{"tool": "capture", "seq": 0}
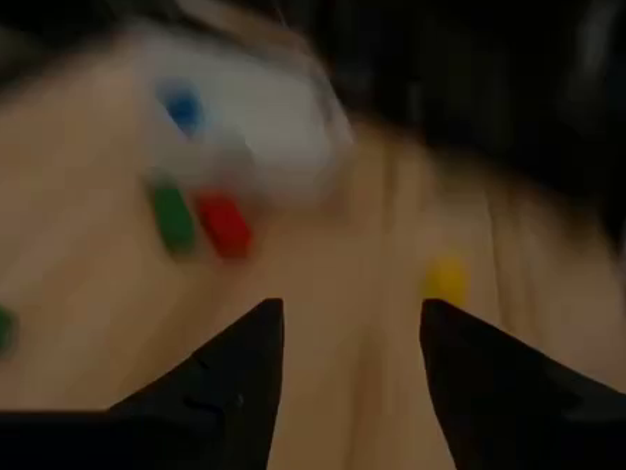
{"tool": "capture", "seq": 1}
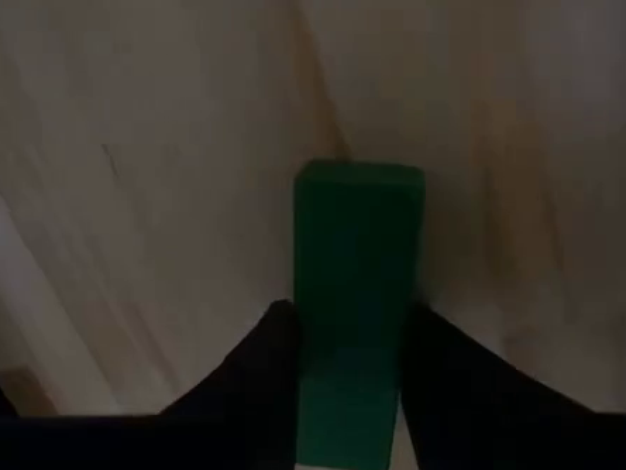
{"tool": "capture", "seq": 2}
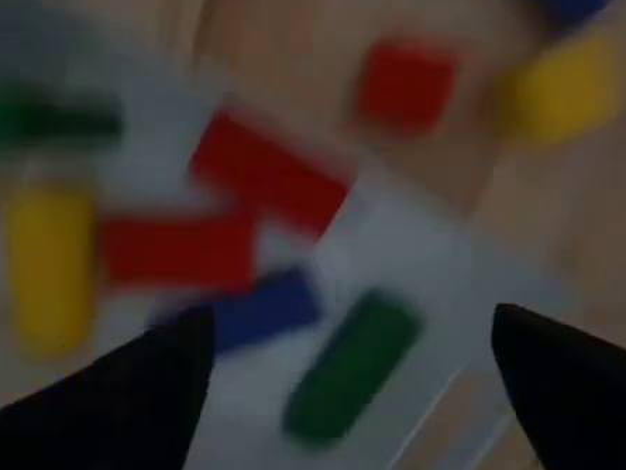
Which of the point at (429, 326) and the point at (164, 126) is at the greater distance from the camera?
The point at (429, 326)
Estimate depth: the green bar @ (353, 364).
~20.6cm
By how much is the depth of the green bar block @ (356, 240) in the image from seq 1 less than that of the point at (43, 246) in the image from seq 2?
8.5cm
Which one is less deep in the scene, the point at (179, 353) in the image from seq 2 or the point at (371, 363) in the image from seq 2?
The point at (179, 353) in the image from seq 2
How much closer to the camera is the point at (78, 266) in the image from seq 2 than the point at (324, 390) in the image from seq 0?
14.1cm
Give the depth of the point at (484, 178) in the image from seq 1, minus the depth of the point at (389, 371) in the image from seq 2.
-12.5cm
